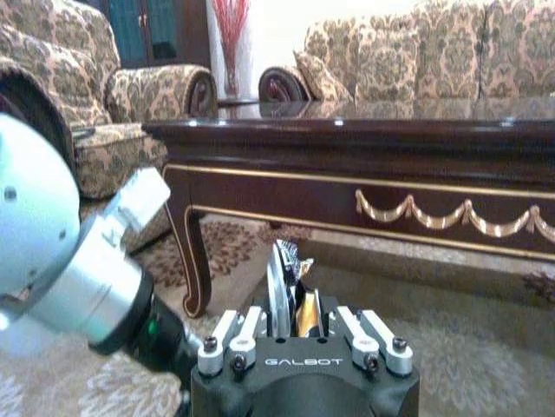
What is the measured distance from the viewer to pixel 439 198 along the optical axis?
0.59 metres

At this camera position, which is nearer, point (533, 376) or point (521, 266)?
point (533, 376)

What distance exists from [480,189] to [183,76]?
1426mm

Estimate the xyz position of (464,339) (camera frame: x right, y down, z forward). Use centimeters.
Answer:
(54.5, 27.7, 82.8)

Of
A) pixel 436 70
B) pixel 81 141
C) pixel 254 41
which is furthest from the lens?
pixel 254 41

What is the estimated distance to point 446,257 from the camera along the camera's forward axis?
1204mm

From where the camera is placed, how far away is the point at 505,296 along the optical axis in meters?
0.98

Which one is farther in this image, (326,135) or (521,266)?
(521,266)

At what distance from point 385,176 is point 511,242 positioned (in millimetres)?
258

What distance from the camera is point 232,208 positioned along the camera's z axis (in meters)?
0.80

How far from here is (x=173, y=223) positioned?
2.927 ft

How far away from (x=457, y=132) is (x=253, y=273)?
2.768ft

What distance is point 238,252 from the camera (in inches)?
52.65

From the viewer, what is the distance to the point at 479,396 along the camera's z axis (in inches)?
26.72

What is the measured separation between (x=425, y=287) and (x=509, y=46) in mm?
1529

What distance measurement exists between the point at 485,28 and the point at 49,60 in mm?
2504

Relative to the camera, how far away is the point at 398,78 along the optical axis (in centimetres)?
192.5

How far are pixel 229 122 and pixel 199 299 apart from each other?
465mm

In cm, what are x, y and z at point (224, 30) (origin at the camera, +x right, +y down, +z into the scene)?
(-54.2, -132.7, 271.2)

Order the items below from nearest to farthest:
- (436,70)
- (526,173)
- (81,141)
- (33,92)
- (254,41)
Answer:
(526,173) → (33,92) → (81,141) → (436,70) → (254,41)

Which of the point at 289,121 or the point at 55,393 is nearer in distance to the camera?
the point at 289,121

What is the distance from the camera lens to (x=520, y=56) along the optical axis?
1.74 metres

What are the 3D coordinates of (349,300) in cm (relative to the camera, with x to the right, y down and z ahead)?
(24.8, 22.9, 100.3)
